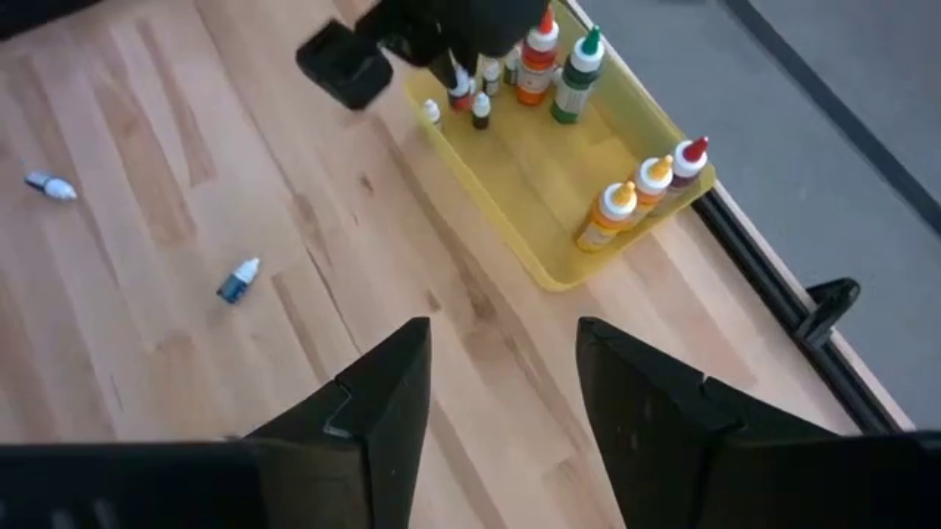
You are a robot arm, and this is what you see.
- Say the move that gets the fingers lined up with the small bottle at (582, 65). Round it. Answer in a sentence.
- The horizontal and vertical correction to target the small bottle at (582, 65) is 4 inches to the right and 3 inches up.
- Out of the red cap at (694, 152) and the white cap at (481, 102), which is closer to the end effector? Answer in a sentence.
- Of the two candidates, the red cap at (694, 152) and the white cap at (481, 102), the one nearest the TCP is the red cap.
- How far left or right should I steer the arm to line up with the yellow tray at (534, 166)? Round it. Answer in a sentence.
- The TCP must translate sideways to align with the yellow tray at (534, 166), by 2 inches to the right.
- How far is it, along the gripper's heading, from the fingertips to the yellow tray at (534, 166)? Round it. Answer in a sentence.
- Only counting the approach direction, the yellow tray at (534, 166) is forward of the fingertip plane by 16 inches.
